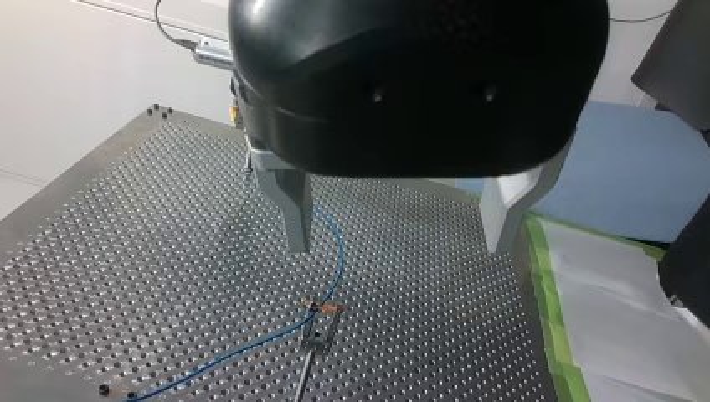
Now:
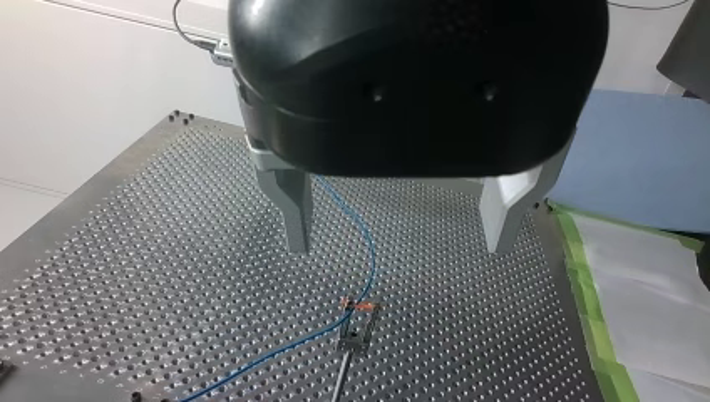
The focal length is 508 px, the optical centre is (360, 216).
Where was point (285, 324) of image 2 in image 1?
[254, 321]
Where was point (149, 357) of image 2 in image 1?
[119, 350]
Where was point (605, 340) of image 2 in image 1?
[563, 344]
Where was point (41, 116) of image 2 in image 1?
[19, 102]
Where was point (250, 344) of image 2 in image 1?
[218, 340]
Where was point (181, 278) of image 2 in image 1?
[153, 274]
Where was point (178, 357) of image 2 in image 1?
[147, 351]
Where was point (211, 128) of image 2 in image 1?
[190, 123]
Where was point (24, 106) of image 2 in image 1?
[2, 92]
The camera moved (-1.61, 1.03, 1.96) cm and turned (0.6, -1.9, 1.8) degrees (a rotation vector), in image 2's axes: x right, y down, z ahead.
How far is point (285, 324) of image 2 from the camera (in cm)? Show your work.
Match in image 1: (254, 321)
Lens distortion: small
Without the rotation = (254, 321) rotated by (-0.6, 1.9, -1.8) degrees = (275, 329)
Parallax in x = 275 − 285 = -10 px
Pixels from centre = 275 − 360 = -85 px
Depth = (focal length × move right − pixels from centre × move ahead) ÷ parallax = (508 × (-1.61) − (-85) × 1.96) ÷ (-10) = (-817.88 − (-166.6)) ÷ (-10) = -651.28 ÷ (-10) = 65.1 cm
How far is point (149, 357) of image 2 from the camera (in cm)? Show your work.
Match in image 1: (119, 350)
Lens distortion: small
Without the rotation = (119, 350) rotated by (-0.6, 1.9, -1.8) degrees = (143, 361)
Parallax in x = 143 − 149 = -6 px, too small to triangulate
Depth by eye ≈ 56.2 cm
